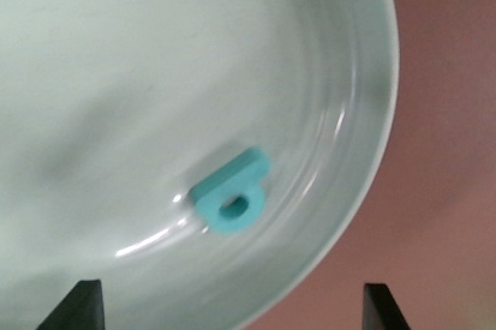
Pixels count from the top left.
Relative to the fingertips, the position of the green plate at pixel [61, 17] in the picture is higher.
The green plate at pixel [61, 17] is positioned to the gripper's left.
